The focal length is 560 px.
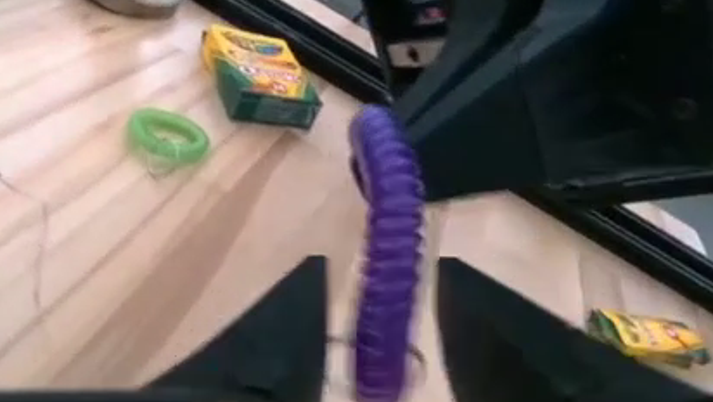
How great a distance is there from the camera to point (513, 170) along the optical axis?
0.123 meters

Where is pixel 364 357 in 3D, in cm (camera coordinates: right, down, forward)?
(0.1, 2.6, 9.3)

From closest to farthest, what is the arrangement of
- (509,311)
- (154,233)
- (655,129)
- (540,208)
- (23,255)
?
(509,311)
(655,129)
(23,255)
(154,233)
(540,208)

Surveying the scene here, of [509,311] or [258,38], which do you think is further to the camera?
[258,38]

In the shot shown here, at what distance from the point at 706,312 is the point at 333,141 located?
400 mm

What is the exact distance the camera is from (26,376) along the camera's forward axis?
0.725 feet

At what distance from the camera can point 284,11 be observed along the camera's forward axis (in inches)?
22.54

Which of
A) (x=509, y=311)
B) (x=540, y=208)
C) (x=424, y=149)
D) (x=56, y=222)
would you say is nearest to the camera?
(x=509, y=311)

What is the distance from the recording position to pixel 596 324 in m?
0.442

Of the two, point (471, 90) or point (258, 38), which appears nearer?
point (471, 90)

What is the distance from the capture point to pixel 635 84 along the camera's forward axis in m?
0.131

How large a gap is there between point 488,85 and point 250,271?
23.0 cm

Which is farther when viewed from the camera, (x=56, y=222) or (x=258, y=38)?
(x=258, y=38)

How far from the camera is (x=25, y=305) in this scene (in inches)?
9.51

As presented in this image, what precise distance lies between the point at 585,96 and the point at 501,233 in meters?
0.366

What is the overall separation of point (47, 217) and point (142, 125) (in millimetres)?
98

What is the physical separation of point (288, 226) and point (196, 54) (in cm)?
19.6

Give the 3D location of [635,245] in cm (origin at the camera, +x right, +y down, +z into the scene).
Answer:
(27.0, 4.2, 55.2)

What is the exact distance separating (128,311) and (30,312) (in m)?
0.042

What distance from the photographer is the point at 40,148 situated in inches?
12.27

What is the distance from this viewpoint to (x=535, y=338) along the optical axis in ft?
0.237

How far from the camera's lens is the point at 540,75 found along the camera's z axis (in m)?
0.119

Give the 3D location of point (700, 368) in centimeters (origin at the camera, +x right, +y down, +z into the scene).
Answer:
(28.3, 13.8, 47.4)
